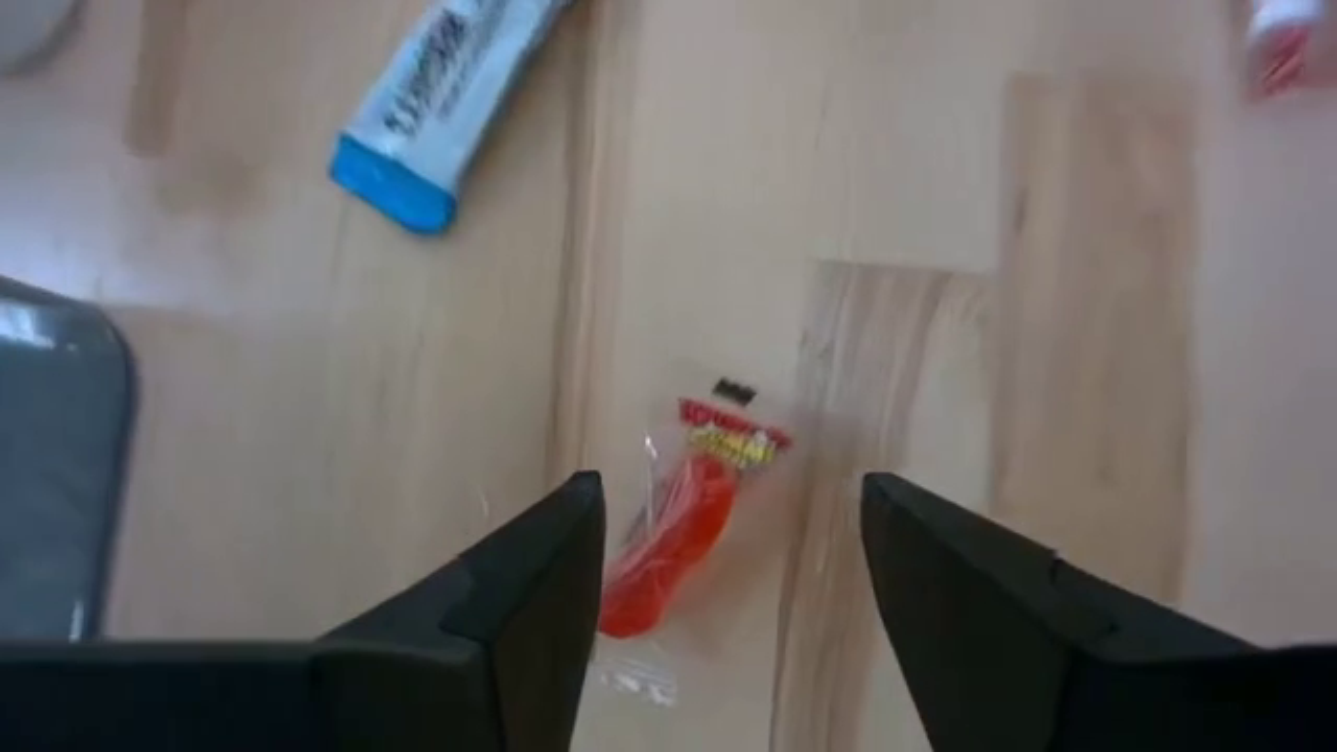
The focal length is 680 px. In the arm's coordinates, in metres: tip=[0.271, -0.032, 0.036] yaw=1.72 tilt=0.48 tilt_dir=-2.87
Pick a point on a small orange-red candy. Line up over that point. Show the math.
Small orange-red candy: pixel (669, 554)
Spot straight below the gripper: (732, 491)
Offset right in the image ≈ -0.014 m
Offset up in the image ≈ -0.015 m
Image right, in the arm's axes = (cos(yaw), sin(yaw)) = (cos(1.72), sin(1.72)) = (-0.149, 0.989)
Image up, in the arm's axes = (-sin(yaw), cos(yaw)) = (-0.989, -0.149)
Move = offset right × image right + offset up × image up = -0.014 × (-0.149, 0.989) + (-0.015) × (-0.989, -0.149) = (0.017, -0.012) m
Goal = tip + move = (0.271, -0.032) + (0.017, -0.012) = (0.288, -0.044) m
Distance to move = √(0.017² + (-0.012)²) = 0.021 m
Lined up to begin with (within 0.02 m)? 0.021 ≥ 0.02, so no
